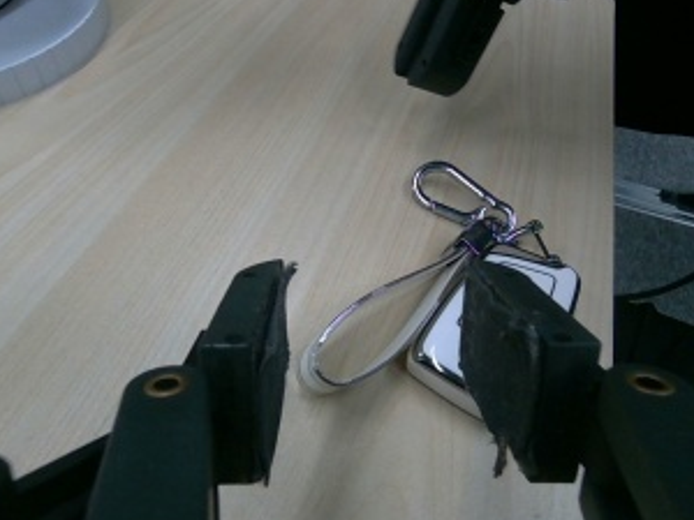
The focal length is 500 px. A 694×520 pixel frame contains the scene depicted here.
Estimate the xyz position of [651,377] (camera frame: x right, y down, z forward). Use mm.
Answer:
(41, 16, 69)

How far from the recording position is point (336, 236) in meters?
0.197

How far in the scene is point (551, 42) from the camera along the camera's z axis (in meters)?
0.303

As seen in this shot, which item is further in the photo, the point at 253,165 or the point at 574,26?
the point at 574,26

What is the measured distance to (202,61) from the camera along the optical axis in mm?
257

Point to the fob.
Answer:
(542,278)

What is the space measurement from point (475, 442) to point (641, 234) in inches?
43.61

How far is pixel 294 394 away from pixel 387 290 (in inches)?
2.00

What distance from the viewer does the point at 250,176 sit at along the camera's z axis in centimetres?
21.1

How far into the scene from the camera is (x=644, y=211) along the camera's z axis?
3.632ft

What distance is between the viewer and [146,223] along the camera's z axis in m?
0.191

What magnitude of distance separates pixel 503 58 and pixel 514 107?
1.77 inches

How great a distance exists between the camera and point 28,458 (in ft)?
0.449

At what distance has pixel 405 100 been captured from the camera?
254mm

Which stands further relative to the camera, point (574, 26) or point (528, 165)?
point (574, 26)

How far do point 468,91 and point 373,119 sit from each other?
0.193 ft

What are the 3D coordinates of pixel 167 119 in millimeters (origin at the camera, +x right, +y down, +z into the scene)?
(-82, -64, 228)

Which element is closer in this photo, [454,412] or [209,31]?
[454,412]
